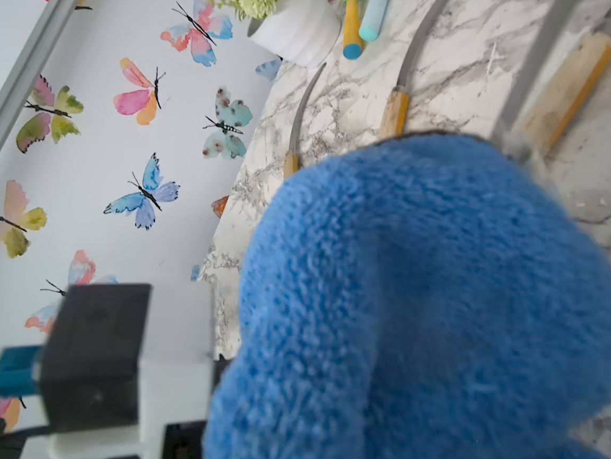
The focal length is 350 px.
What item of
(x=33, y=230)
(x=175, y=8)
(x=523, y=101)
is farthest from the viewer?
(x=175, y=8)

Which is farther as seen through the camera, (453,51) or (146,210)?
(146,210)

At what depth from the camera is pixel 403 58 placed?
1.278ft

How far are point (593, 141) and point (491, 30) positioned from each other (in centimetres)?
14.4

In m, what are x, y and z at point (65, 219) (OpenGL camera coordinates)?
(-0.443, 0.019, -0.635)

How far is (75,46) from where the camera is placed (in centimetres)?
60.3

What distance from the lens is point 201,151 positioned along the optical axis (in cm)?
73.9

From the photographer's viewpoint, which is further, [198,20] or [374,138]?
[198,20]

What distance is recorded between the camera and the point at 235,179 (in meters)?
0.78

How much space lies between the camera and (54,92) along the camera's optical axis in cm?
59.9

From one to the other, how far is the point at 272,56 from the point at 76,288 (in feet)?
2.56

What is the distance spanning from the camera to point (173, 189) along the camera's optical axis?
0.72 meters

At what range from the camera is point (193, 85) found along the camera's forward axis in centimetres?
71.2

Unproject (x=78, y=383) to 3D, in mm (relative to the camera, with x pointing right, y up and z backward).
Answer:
(-60, -37, -95)

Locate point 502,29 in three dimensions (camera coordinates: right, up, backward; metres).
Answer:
(0.166, 0.158, -0.290)

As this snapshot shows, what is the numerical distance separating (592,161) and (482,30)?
16.2 centimetres

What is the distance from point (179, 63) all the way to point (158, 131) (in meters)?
0.14

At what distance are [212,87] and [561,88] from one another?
662 millimetres

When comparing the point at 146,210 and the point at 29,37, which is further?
the point at 146,210

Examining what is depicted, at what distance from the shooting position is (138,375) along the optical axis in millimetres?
99

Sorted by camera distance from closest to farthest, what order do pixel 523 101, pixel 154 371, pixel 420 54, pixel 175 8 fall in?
pixel 154 371 < pixel 523 101 < pixel 420 54 < pixel 175 8

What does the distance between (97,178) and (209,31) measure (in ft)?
1.19

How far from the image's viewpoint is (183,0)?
676 mm
